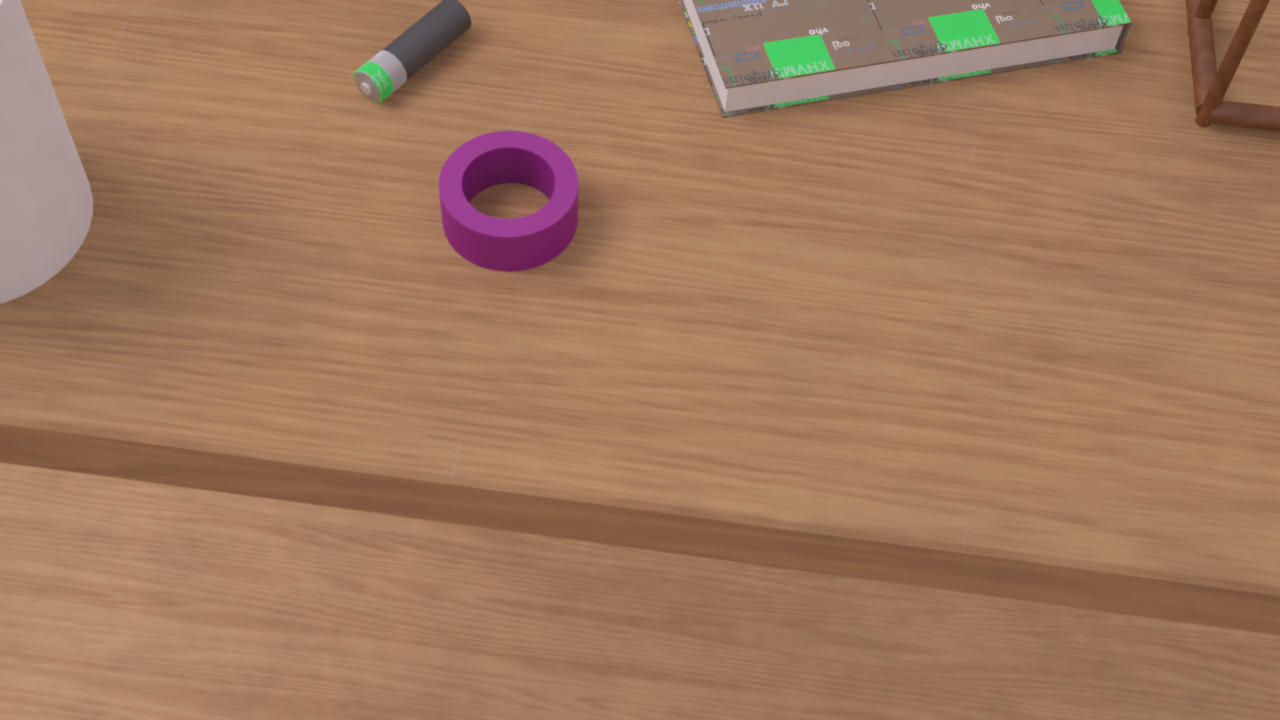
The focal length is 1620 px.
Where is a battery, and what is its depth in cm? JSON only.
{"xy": [412, 50], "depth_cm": 59.4}
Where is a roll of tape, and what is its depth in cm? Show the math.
Pixel: (504, 167)
Opposite edges: (508, 131), (508, 271)
Apparent span = 271 - 131 = 140 px
Actual span ≈ 5.1 cm
Depth = focal length · actual span / apparent span = 1620 · 5.1 / 140 = 59.0 cm
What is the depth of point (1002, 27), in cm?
60.7
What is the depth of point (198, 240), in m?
0.558
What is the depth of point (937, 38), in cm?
60.2
